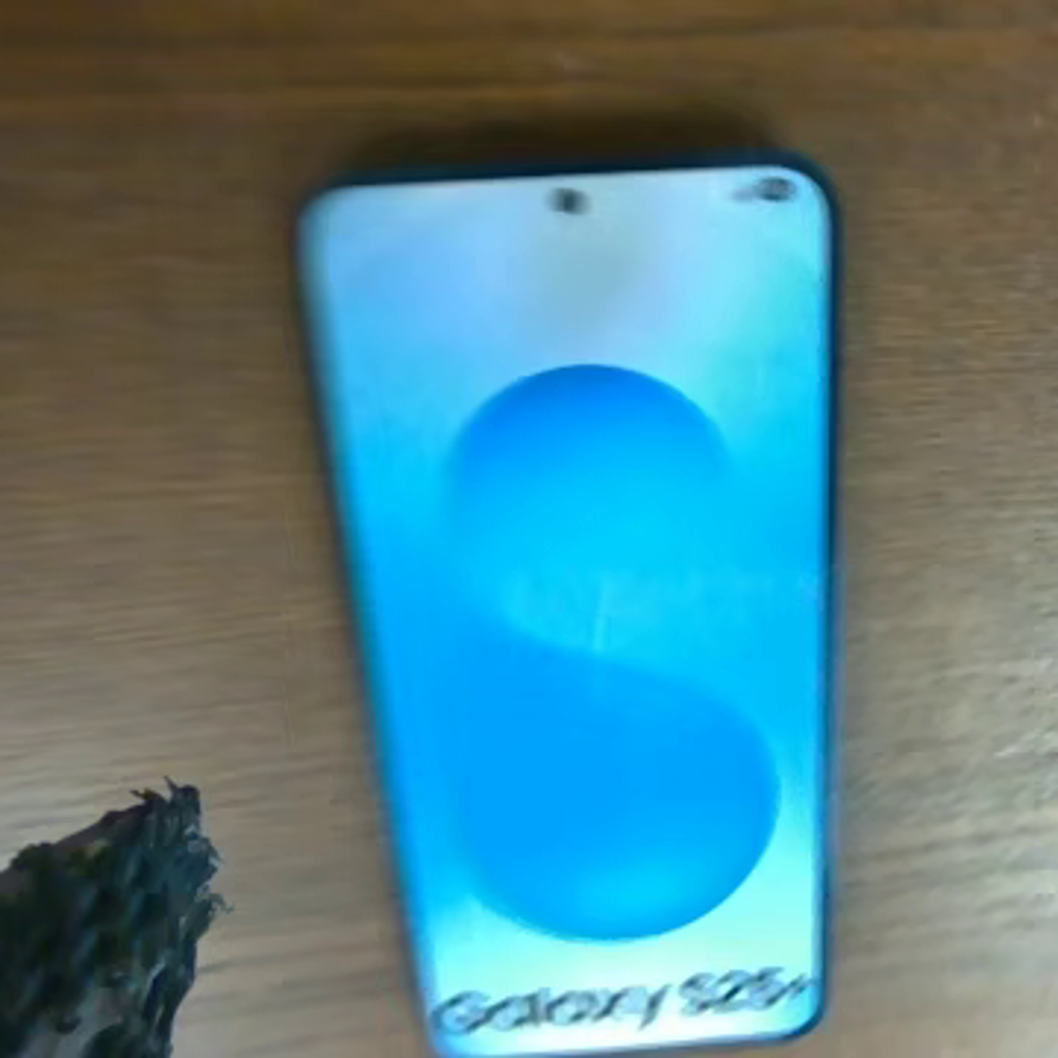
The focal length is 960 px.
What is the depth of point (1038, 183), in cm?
14.8
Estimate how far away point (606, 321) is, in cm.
14.1
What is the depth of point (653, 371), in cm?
14.4
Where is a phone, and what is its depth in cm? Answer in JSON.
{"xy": [577, 318], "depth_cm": 14.1}
